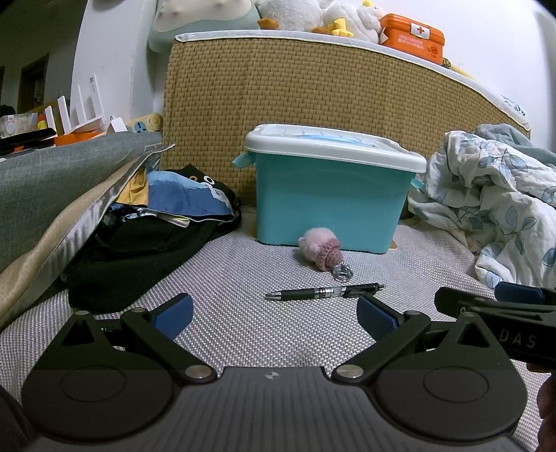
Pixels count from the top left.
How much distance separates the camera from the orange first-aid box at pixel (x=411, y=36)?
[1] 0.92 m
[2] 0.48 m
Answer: 2
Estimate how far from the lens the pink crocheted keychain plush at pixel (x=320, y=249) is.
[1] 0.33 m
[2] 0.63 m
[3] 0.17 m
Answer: 1
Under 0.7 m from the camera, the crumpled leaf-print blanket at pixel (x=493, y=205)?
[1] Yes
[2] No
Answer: 1
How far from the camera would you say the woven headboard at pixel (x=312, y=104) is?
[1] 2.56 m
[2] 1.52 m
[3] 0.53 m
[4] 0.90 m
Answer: 3
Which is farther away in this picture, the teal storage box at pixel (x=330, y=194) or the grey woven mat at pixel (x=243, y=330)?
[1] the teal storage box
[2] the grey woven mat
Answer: 1
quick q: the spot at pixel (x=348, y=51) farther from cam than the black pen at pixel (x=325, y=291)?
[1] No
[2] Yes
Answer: 2
